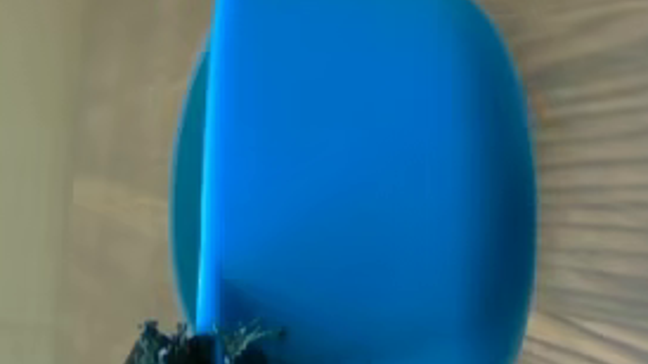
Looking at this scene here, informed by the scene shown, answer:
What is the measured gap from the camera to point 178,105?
2.336 ft

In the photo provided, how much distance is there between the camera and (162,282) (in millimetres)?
705

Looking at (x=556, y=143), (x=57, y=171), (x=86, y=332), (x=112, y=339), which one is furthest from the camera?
(x=57, y=171)

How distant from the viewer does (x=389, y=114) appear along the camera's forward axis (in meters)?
0.115

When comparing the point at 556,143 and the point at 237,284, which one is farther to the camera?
the point at 556,143

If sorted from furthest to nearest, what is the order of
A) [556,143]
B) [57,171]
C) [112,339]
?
[57,171]
[112,339]
[556,143]

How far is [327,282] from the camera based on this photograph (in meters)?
0.108

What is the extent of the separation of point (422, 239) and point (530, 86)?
9.65 inches

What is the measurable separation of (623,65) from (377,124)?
0.716 feet

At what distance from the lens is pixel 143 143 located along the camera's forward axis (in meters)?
0.795

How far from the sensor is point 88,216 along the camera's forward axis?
95.1cm

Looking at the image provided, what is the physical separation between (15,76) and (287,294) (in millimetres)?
1050

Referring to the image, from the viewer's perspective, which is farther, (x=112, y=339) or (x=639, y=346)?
(x=112, y=339)

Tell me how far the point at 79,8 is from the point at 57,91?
12.6cm

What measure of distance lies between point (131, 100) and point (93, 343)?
285 millimetres

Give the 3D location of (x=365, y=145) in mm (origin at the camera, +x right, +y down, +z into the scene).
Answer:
(6, -5, 112)

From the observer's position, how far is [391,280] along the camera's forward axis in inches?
4.34

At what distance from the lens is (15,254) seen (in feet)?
3.575

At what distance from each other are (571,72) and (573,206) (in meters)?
0.054

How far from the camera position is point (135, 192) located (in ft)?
2.606

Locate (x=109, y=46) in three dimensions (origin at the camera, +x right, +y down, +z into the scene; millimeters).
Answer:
(-279, -176, 960)

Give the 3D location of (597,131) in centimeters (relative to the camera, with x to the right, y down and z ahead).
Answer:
(10.3, -2.1, 31.1)
